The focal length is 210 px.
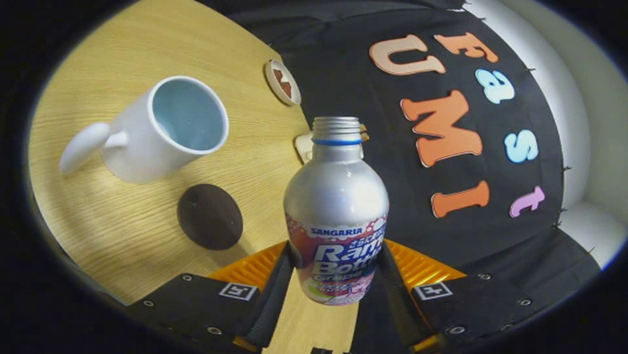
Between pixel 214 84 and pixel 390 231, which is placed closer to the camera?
pixel 214 84

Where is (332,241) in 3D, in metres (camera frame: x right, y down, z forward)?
(0.010, 0.041, 0.113)

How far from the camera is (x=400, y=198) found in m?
0.855

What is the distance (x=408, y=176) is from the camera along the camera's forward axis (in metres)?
0.840

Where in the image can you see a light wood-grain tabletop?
(121,232)

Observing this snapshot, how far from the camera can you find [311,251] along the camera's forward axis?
121mm

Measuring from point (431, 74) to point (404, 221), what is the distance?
79.0cm

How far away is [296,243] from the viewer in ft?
0.416

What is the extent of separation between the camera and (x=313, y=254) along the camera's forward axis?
121 mm

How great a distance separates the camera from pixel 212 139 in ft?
0.590

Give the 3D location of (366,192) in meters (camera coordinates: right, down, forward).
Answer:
(0.028, 0.010, 0.112)

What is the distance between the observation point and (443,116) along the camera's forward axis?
77.5cm

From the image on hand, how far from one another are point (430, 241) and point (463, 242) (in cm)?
18.2

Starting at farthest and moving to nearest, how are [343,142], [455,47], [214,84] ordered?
1. [455,47]
2. [214,84]
3. [343,142]

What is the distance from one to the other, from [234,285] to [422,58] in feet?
3.688

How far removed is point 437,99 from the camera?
2.515ft

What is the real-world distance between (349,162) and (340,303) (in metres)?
0.127

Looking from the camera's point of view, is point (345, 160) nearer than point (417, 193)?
Yes
